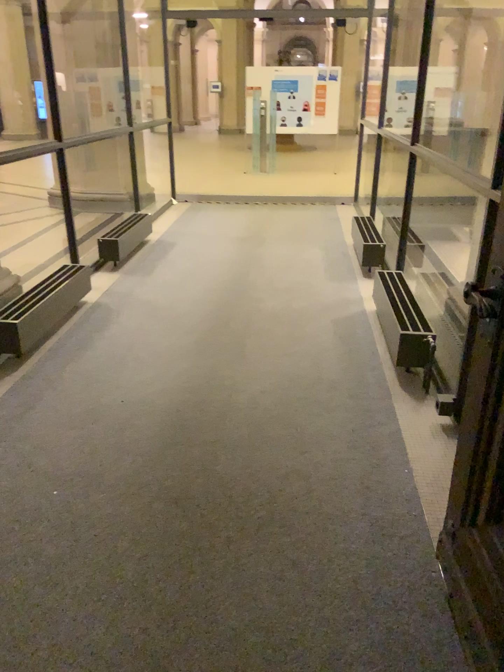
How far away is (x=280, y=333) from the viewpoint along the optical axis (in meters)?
3.81

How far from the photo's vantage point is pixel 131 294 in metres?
4.52

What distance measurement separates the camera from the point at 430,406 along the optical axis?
297 cm

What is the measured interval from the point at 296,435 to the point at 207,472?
500 millimetres

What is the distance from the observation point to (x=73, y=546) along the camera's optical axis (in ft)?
6.68

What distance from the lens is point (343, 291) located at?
14.9 feet

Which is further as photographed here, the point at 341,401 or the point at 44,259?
the point at 44,259

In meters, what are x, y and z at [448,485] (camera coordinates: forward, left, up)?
(1.79, -0.64, -0.50)

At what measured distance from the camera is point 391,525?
2.14 meters

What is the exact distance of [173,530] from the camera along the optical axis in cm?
211

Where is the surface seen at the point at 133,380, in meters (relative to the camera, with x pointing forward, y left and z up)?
(3.21, 0.67, -0.30)

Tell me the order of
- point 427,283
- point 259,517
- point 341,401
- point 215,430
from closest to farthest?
point 259,517
point 215,430
point 341,401
point 427,283

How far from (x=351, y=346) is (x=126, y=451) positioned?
1680 mm

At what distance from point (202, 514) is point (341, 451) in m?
0.74

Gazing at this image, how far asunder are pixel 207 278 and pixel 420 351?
2.24 m

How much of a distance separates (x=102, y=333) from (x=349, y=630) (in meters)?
2.65

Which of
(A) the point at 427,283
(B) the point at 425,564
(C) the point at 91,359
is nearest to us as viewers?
(B) the point at 425,564

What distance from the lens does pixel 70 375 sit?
3275 mm

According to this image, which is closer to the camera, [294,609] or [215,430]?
[294,609]

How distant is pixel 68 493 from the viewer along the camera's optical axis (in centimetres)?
230

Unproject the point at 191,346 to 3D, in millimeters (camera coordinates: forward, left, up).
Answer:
(3637, 387, -116)

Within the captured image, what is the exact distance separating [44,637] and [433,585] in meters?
1.26

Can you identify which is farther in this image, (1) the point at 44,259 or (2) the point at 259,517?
(1) the point at 44,259
